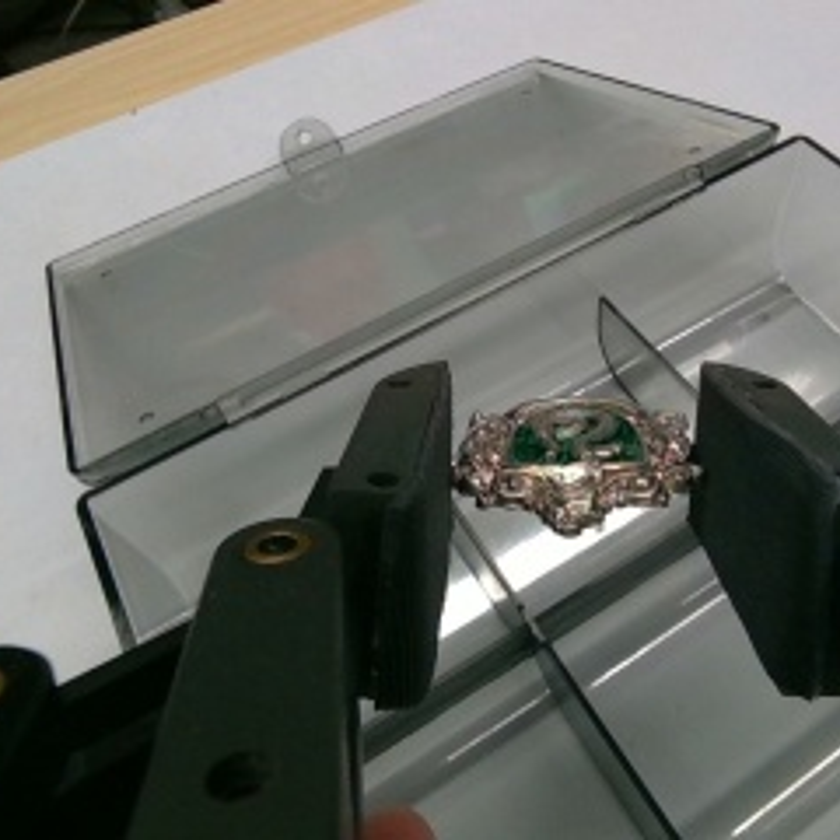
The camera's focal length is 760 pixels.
[request] Please tell me the depth of the small ornate silver brooch near (565, 460) as seen from the camera. Give it in centimetres. Format: JSON
[reply] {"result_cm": 9.5}
[request] Roughly how long would you say the small ornate silver brooch near (565, 460) is? Give it in centimetres. Format: JSON
[reply] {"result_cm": 3.0}
